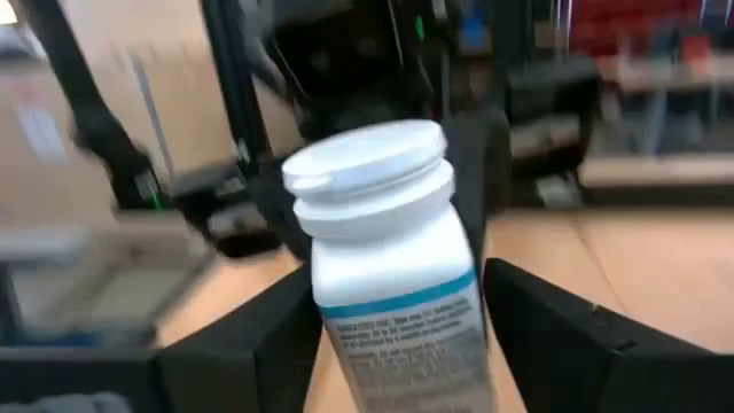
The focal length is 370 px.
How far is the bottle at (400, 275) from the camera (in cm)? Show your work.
Actual span ≈ 3.5 cm
Opposite edges: (313, 295), (473, 260)
Span in pixels = sqrt((473 - 313)^2 + (295 - 260)^2) = 164 px
Distance from the camera = focal length * actual span / span in pixels = 370 * 3.5 / 164 = 7.9 cm
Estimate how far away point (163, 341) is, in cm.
33.2
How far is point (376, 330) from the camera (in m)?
0.079
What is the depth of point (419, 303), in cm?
7.7
